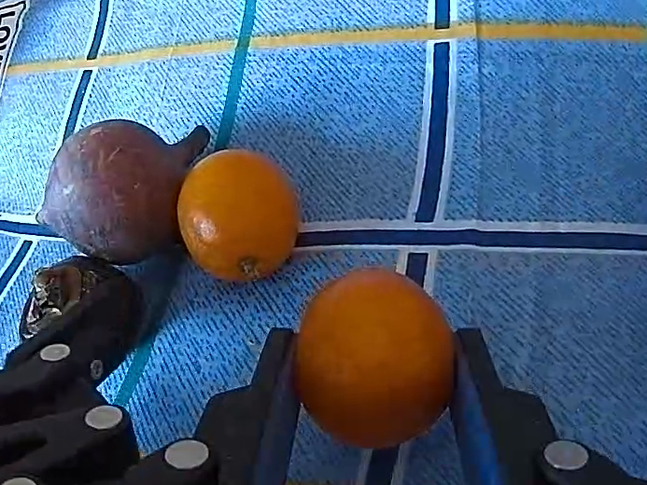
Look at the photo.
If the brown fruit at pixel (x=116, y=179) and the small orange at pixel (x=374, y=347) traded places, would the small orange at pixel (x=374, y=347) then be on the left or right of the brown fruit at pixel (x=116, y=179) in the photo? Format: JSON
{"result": "left"}
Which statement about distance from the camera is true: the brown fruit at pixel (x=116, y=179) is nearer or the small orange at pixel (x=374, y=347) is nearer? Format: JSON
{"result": "the small orange is nearer"}
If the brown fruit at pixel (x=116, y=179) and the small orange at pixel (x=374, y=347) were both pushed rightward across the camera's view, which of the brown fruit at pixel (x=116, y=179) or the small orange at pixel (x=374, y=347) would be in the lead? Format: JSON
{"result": "the small orange"}
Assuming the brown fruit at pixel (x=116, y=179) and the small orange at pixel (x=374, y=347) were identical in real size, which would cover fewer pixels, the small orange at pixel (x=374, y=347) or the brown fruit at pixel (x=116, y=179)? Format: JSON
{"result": "the brown fruit"}
